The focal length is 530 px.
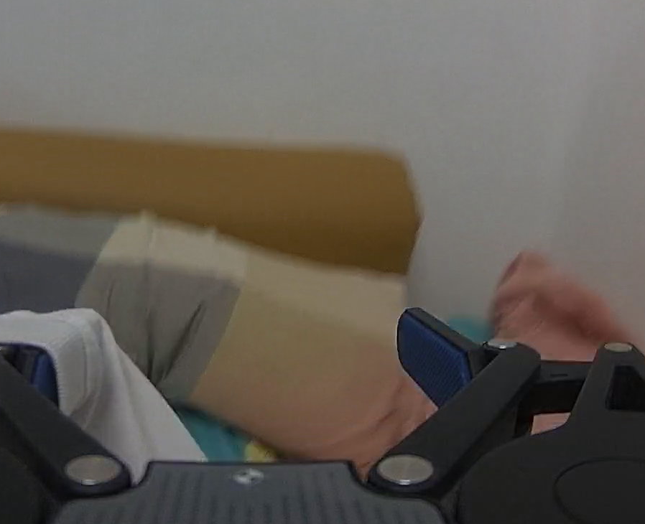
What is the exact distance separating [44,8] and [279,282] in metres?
0.593

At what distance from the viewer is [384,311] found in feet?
2.053

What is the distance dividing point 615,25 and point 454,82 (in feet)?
1.175

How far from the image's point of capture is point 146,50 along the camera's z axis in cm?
75.9

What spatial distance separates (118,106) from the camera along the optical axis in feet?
2.566

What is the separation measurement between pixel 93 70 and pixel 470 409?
33.16 inches

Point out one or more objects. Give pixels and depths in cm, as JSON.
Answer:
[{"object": "pink cloth", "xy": [551, 297], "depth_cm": 61.5}]

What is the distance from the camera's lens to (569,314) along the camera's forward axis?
602mm

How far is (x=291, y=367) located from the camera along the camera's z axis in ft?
1.618

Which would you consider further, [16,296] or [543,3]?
[543,3]

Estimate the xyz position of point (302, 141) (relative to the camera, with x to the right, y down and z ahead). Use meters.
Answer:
(-0.031, -0.198, 0.860)

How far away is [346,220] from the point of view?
0.799 metres

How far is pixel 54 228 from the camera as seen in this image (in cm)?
53.3

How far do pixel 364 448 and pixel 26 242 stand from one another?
39.4 cm

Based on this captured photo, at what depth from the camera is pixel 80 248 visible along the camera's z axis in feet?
1.682

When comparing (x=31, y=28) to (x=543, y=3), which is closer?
(x=31, y=28)

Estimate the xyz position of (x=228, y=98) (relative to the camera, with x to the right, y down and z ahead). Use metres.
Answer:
(-0.148, -0.260, 0.813)
